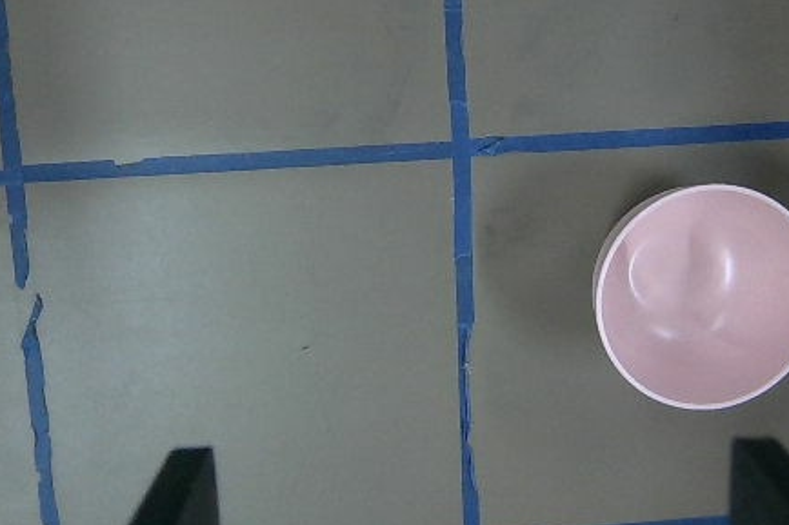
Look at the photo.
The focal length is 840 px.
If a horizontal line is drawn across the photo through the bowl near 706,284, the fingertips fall below it.
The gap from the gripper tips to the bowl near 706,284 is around 14 inches.
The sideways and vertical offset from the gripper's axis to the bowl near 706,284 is 6 inches right and 2 inches down.
